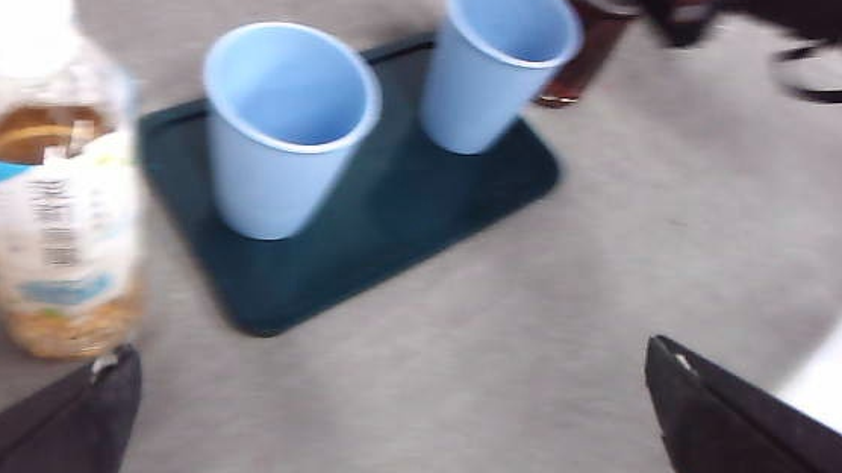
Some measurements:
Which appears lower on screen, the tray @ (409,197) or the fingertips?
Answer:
In the 2D image, the fingertips appear lower than the tray @ (409,197).
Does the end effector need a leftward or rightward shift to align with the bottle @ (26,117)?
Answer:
Left.
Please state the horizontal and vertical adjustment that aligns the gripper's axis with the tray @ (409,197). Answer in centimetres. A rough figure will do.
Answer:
Right: 1 centimetre / down: 9 centimetres.
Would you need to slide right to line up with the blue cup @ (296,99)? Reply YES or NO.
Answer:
NO.
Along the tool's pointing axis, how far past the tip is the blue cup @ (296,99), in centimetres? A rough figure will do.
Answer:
28 centimetres.
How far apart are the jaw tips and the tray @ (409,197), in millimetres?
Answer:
335 millimetres.
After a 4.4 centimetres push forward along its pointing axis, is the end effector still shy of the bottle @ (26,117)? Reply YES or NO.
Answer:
YES.
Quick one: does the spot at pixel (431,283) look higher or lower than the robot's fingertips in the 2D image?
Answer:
In the 2D image, the spot at pixel (431,283) appears higher than the robot's fingertips.
